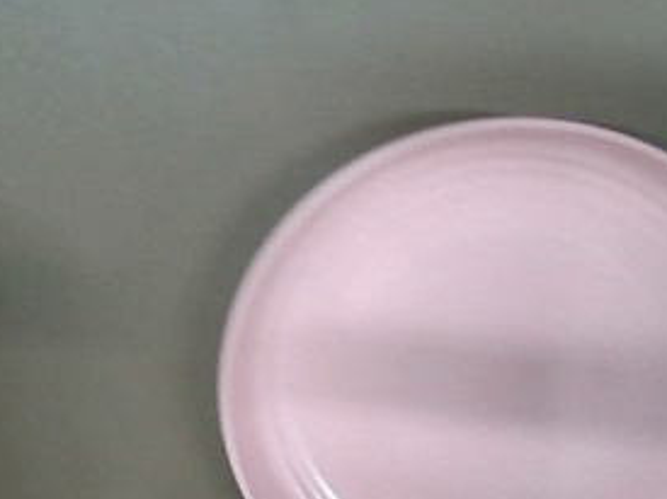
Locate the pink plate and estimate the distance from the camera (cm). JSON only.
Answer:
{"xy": [520, 383], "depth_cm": 33.1}

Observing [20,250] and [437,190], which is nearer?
[437,190]

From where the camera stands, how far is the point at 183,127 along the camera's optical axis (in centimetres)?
32.3

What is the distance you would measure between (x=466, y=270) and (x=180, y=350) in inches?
4.23

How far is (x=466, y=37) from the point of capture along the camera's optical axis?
1.008 ft

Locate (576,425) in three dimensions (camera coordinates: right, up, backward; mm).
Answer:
(87, -63, -333)

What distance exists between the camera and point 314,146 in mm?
320

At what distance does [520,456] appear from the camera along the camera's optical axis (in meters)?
0.338

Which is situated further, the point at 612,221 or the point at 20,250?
the point at 20,250

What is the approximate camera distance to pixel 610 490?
1.105 feet

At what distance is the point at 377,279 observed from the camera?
327 mm

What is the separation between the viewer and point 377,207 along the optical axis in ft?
1.046

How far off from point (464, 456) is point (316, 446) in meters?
0.054

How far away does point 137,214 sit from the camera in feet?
1.087

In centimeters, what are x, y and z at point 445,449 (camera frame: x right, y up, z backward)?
(4.1, -7.3, -34.0)

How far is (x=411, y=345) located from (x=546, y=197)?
70mm

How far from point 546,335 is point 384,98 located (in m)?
0.099
